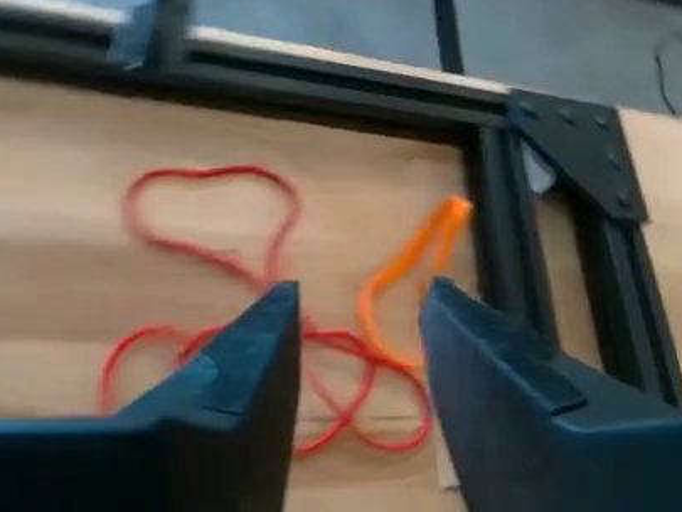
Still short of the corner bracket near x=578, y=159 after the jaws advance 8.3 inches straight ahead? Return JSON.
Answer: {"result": false}
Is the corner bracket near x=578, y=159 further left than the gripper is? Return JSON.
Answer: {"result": false}
